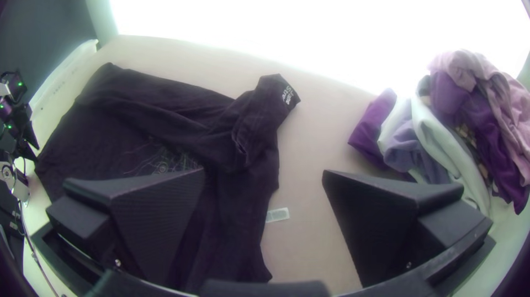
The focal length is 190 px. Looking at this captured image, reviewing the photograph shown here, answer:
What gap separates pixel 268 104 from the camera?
28.3 cm

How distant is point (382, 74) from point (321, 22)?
228 millimetres

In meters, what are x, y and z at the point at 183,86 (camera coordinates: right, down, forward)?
(-0.165, -0.081, 0.354)

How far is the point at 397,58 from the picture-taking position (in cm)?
43.1

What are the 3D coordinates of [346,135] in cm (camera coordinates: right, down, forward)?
(14.2, 1.7, 31.2)

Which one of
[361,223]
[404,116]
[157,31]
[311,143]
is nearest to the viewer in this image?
[361,223]

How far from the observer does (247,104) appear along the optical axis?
0.28 meters

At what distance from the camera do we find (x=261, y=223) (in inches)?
8.28

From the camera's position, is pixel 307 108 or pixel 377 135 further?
pixel 307 108

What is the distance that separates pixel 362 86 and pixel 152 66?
0.52m

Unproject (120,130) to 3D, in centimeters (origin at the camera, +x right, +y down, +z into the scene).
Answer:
(-27.9, 0.7, 28.7)

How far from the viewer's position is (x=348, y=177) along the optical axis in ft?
0.25

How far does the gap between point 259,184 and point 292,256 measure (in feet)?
0.35

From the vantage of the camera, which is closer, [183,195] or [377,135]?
[183,195]

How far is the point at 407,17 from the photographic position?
0.33 metres

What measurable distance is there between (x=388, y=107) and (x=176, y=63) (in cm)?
47.9

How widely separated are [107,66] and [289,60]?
53.5cm

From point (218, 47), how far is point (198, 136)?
0.30m

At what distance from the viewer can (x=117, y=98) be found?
1.028 feet

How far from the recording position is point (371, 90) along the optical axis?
395 millimetres

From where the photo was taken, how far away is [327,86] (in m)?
0.39

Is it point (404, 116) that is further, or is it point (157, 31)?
point (157, 31)

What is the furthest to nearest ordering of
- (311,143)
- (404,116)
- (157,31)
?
(157,31), (311,143), (404,116)
